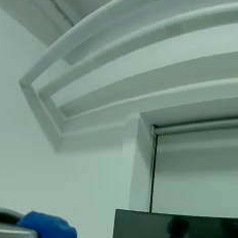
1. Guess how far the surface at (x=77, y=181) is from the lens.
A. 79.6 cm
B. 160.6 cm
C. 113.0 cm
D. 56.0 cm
C
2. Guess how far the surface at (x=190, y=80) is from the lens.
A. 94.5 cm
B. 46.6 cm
A
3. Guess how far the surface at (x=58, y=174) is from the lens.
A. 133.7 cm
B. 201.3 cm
A
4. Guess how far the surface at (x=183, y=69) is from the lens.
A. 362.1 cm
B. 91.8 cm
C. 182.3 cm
B
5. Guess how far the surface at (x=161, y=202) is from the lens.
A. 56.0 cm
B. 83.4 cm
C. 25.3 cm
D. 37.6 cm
B
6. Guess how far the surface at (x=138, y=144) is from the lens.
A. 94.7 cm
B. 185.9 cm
A
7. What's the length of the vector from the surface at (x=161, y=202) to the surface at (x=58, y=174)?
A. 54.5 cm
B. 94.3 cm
B
